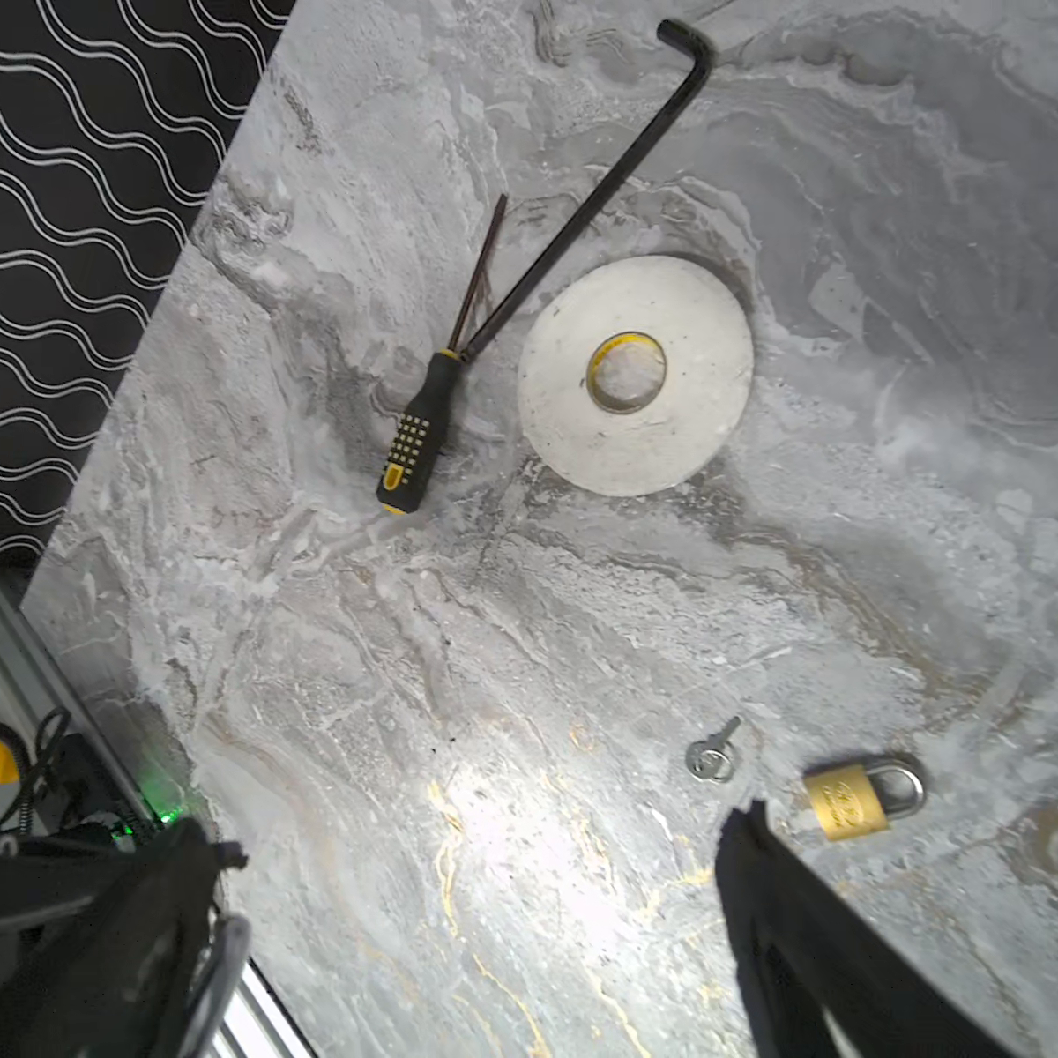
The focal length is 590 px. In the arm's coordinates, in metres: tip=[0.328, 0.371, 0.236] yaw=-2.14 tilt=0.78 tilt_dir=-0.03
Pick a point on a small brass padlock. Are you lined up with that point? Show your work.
Small brass padlock: at (854, 796)
Where the gripper would land if it went straight down: (659, 702)
Gap right in the image ≈ 0.077 m
Gap up in the image ≈ -0.030 m
Image right, in the arm's axes = (cos(yaw), sin(yaw)) = (cos(-2.14), sin(-2.14)) = (-0.539, -0.842)
Image up, in the arm's axes = (-sin(yaw), cos(yaw)) = (0.842, -0.539)
Move = gap right × image right + gap up × image up = 0.077 × (-0.539, -0.842) + (-0.030) × (0.842, -0.539) = (-0.067, -0.049) m
New position = tip + move = (0.328, 0.371) + (-0.067, -0.049) = (0.261, 0.322) m
Distance to move = √((-0.067)² + (-0.049)²) = 0.083 m
Lined up (within 0.02 m)? 0.083 ≥ 0.02, so no
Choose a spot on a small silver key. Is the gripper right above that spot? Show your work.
Small silver key: at (714, 756)
Where the gripper would land if it went straight down: (659, 702)
Gap right in the image ≈ 0.023 m
Gap up in the image ≈ -0.022 m
Image right, in the arm's axes = (cos(yaw), sin(yaw)) = (cos(-2.14), sin(-2.14)) = (-0.539, -0.842)
Image up, in the arm's axes = (-sin(yaw), cos(yaw)) = (0.842, -0.539)
Move = gap right × image right + gap up × image up = 0.023 × (-0.539, -0.842) + (-0.022) × (0.842, -0.539) = (-0.031, -0.008) m
New position = tip + move = (0.328, 0.371) + (-0.031, -0.008) = (0.297, 0.363) m
Distance to move = √((-0.031)² + (-0.008)²) = 0.032 m
Lined up (within 0.02 m)? 0.032 ≥ 0.02, so no
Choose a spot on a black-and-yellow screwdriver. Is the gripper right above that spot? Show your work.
Black-and-yellow screwdriver: at (414, 438)
Where the gripper would land if it went straight down: (659, 702)
Gap right in the image ≈ -0.124 m
Gap up in the image ≈ 0.134 m
Image right, in the arm's axes = (cos(yaw), sin(yaw)) = (cos(-2.14), sin(-2.14)) = (-0.539, -0.842)
Image up, in the arm's axes = (-sin(yaw), cos(yaw)) = (0.842, -0.539)
Move = gap right × image right + gap up × image up = -0.124 × (-0.539, -0.842) + 0.134 × (0.842, -0.539) = (0.180, 0.032) m
New position = tip + move = (0.328, 0.371) + (0.180, 0.032) = (0.508, 0.403) m
Distance to move = √(0.180² + 0.032²) = 0.183 m
Lined up (within 0.02 m)? 0.183 ≥ 0.02, so no
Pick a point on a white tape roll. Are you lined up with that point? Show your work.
White tape roll: at (635, 371)
Where the gripper would land if it went straight down: (659, 702)
Gap right in the image ≈ -0.003 m
Gap up in the image ≈ 0.160 m
Image right, in the arm's axes = (cos(yaw), sin(yaw)) = (cos(-2.14), sin(-2.14)) = (-0.539, -0.842)
Image up, in the arm's axes = (-sin(yaw), cos(yaw)) = (0.842, -0.539)
Move = gap right × image right + gap up × image up = -0.003 × (-0.539, -0.842) + 0.160 × (0.842, -0.539) = (0.136, -0.084) m
New position = tip + move = (0.328, 0.371) + (0.136, -0.084) = (0.464, 0.287) m
Distance to move = √(0.136² + (-0.084)²) = 0.160 m
Lined up (within 0.02 m)? 0.160 ≥ 0.02, so no
